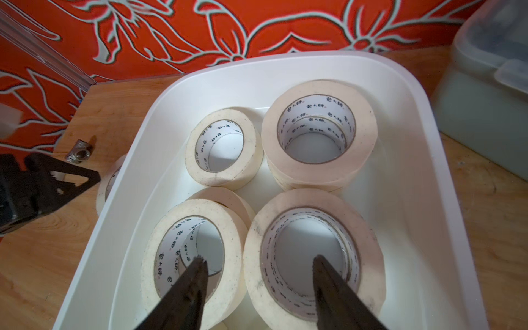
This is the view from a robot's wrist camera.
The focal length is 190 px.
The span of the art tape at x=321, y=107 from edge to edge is 4.6 inches.
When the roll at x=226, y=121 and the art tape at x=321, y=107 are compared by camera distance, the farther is the roll.
